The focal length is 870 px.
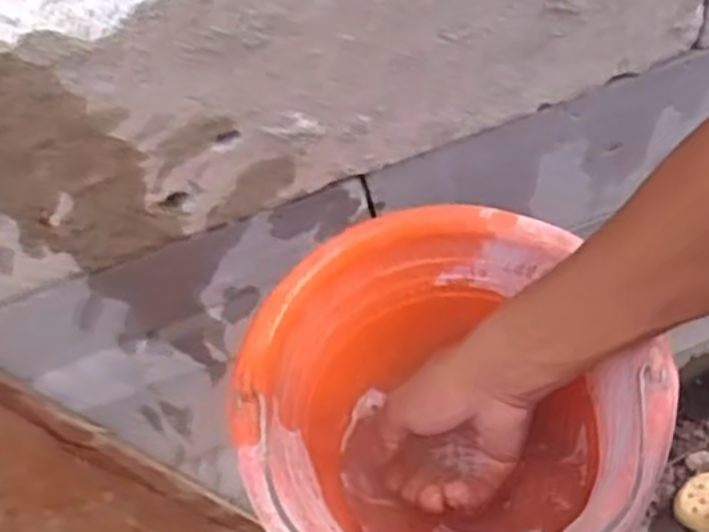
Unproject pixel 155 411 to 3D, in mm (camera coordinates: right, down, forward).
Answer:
(-173, 131, 800)

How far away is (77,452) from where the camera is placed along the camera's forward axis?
2.620 feet

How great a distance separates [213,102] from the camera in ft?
1.57

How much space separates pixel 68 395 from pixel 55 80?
0.34 metres

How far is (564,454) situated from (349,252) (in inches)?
7.88

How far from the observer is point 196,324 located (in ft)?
2.24

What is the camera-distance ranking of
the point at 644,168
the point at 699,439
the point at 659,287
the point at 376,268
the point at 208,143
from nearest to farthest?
the point at 659,287 < the point at 208,143 < the point at 376,268 < the point at 644,168 < the point at 699,439

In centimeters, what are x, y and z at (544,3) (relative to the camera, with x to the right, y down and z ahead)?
(10.8, -14.6, 49.1)

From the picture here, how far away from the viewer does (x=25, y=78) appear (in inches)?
16.81

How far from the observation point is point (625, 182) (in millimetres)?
709

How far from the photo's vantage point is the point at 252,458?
1.576 ft

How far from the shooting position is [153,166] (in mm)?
507

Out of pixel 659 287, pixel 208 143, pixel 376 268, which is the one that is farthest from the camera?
pixel 376 268

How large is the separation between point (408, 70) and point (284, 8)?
0.09m

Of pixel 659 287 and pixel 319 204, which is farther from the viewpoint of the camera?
pixel 319 204

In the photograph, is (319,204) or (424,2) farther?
(319,204)

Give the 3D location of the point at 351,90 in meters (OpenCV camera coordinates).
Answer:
(0.001, -0.097, 0.501)

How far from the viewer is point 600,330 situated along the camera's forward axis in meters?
0.46

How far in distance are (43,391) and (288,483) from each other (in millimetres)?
271

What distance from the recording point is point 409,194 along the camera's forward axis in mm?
621

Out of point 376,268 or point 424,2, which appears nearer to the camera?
point 424,2

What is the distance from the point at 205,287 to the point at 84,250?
10.7cm
